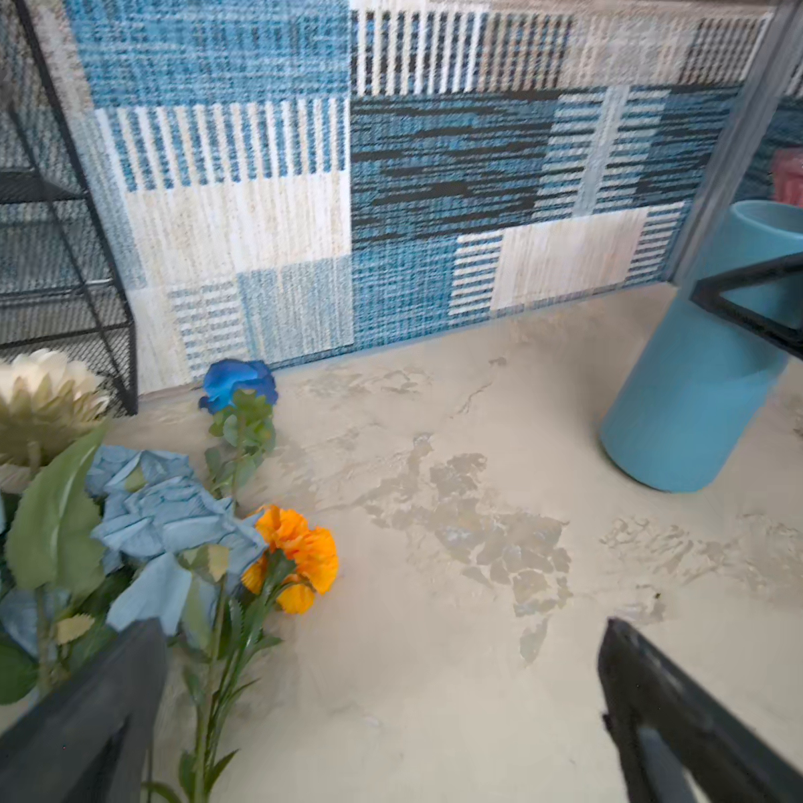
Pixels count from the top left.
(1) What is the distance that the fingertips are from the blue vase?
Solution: 34.8 centimeters
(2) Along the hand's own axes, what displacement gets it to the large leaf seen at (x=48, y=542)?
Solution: Left 16.6 centimeters / down 8.2 centimeters / forward 11.4 centimeters
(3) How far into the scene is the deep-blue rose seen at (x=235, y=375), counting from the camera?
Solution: 40.4 centimeters
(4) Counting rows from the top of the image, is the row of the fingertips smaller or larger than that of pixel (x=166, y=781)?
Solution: Smaller
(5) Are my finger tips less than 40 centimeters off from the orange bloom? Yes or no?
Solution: Yes
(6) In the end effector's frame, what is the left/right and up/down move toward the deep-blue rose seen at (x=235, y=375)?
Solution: Left 12.3 centimeters / down 8.4 centimeters
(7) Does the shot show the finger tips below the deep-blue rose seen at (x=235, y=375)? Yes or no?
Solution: Yes
